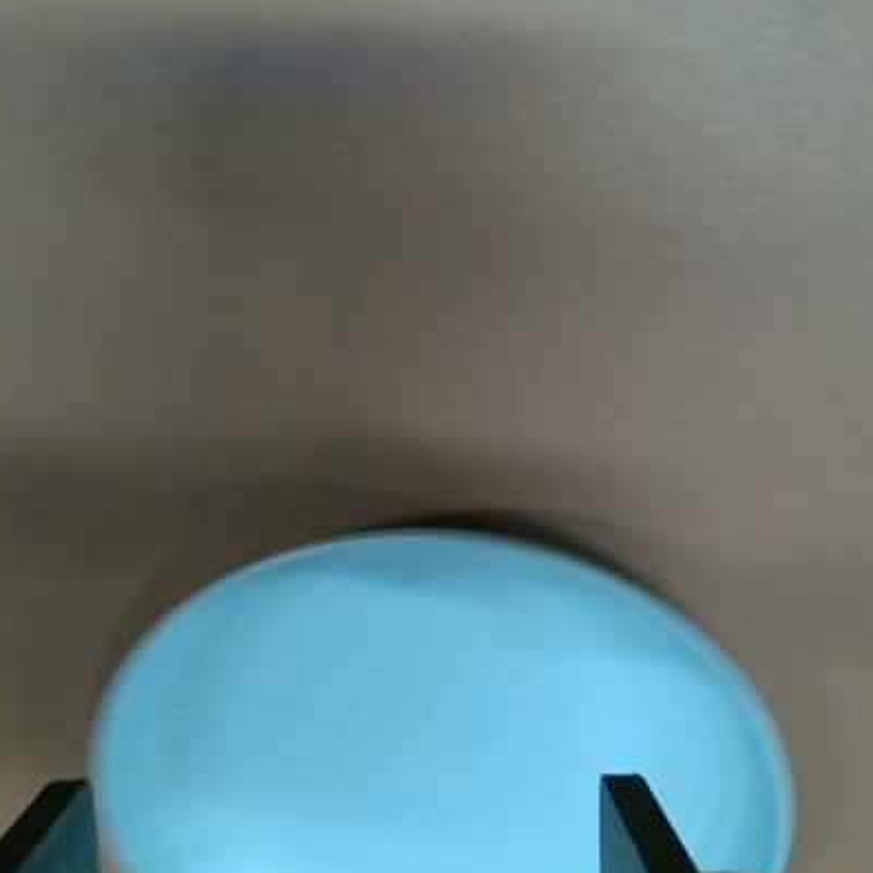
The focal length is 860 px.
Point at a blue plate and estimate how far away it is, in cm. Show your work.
Position in the image: (354, 748)
Endpoints: (93, 766), (785, 766)
Span in the image = 785 − 93 = 692 px
Real span ≈ 19.9 cm
Distance = focal length × real span / span in the image = 860 × 19.9 / 692 = 24.7 cm
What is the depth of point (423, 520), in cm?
23.1
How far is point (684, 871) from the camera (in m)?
0.115
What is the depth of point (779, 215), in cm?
18.9
